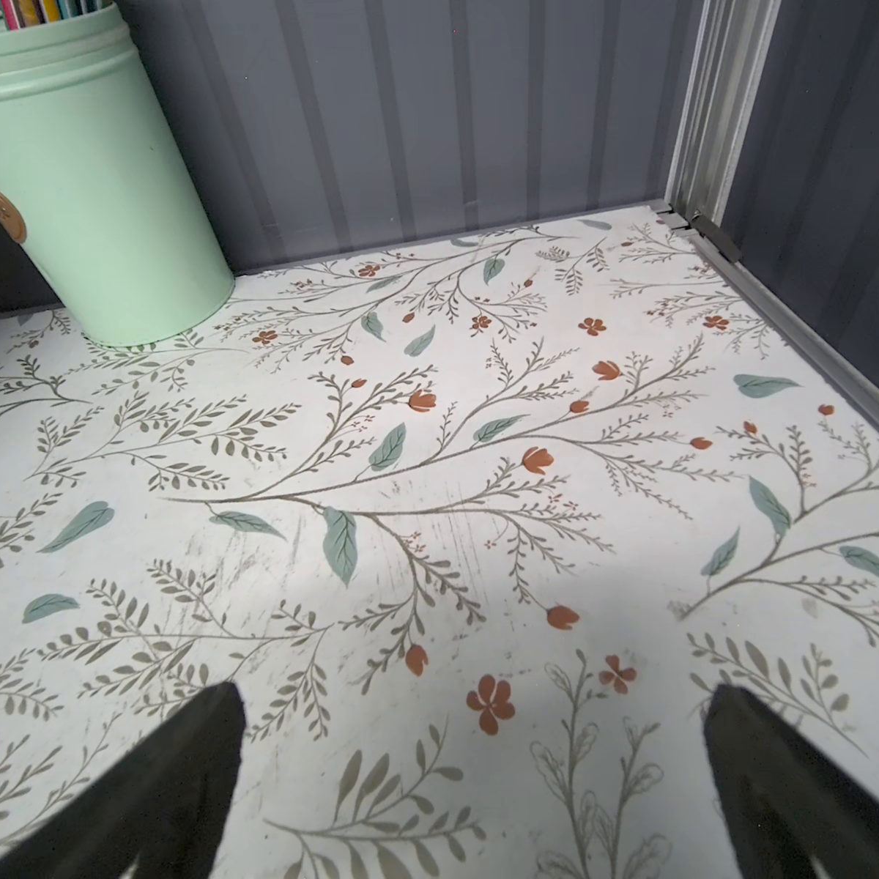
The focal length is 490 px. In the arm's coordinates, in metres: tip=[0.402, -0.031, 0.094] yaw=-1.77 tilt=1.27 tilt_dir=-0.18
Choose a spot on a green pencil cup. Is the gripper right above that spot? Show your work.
Green pencil cup: pixel (39, 102)
Spot straight below the gripper: (502, 818)
Offset right in the picture ≈ -0.223 m
Offset up in the picture ≈ 0.249 m
Picture right, in the arm's axes = (cos(yaw), sin(yaw)) = (cos(-1.77), sin(-1.77)) = (-0.198, -0.980)
Picture up, in the arm's axes = (-sin(yaw), cos(yaw)) = (0.980, -0.198)
Move = offset right × picture right + offset up × picture up = -0.223 × (-0.198, -0.980) + 0.249 × (0.980, -0.198) = (0.288, 0.169) m
New position = tip + move = (0.402, -0.031) + (0.288, 0.169) = (0.690, 0.138) m
Distance to move = √(0.288² + 0.169²) = 0.334 m
Lined up (within 0.02 m)? 0.334 ≥ 0.02, so no
